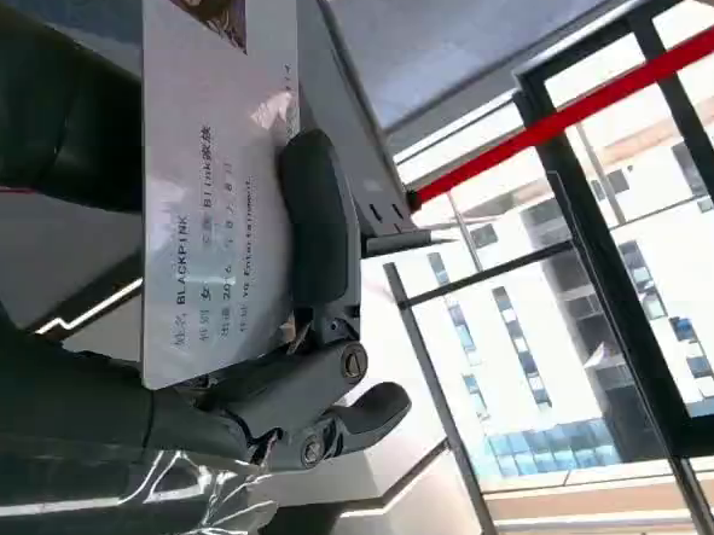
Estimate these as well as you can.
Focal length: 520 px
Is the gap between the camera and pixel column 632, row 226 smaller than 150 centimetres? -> no
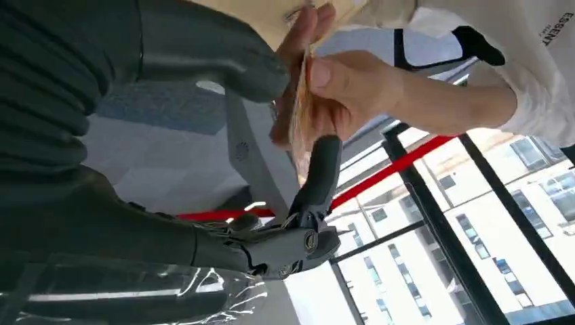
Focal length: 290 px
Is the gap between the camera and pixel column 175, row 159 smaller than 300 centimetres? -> yes
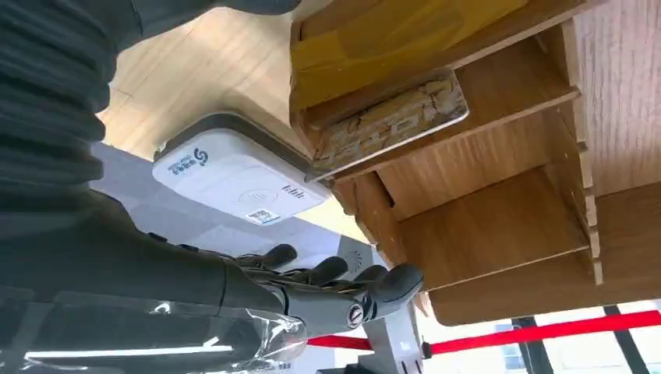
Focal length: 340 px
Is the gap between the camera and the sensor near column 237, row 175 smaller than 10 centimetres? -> no
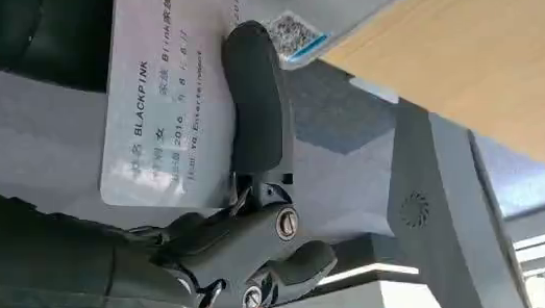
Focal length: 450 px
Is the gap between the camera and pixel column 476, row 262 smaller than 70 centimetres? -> no
